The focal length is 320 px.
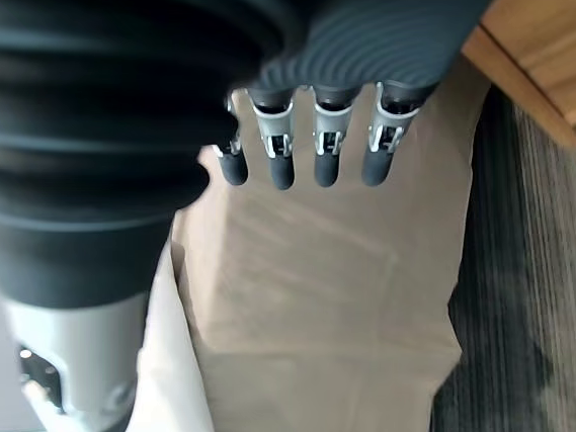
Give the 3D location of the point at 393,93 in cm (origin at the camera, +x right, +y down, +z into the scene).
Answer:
(3.6, -4.2, 11.4)

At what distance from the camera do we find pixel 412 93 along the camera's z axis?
0.355 feet

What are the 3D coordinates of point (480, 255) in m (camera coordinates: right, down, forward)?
(0.419, 0.087, 0.705)

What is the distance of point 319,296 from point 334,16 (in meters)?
0.409

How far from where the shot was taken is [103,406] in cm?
6.8

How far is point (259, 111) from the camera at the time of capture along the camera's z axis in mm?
142

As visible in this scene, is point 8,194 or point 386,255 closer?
point 8,194

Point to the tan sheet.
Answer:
(328,298)

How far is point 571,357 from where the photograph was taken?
0.560 metres

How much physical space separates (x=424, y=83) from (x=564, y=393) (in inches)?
29.06

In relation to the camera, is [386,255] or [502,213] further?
[502,213]

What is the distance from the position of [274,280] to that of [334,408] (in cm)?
21.1

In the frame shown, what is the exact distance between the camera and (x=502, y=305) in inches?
25.73

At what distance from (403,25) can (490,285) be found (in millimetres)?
752

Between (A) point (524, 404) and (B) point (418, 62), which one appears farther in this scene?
(A) point (524, 404)

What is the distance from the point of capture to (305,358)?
0.428 m

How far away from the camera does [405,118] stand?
5.04 inches

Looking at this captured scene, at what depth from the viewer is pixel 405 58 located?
0.078 m
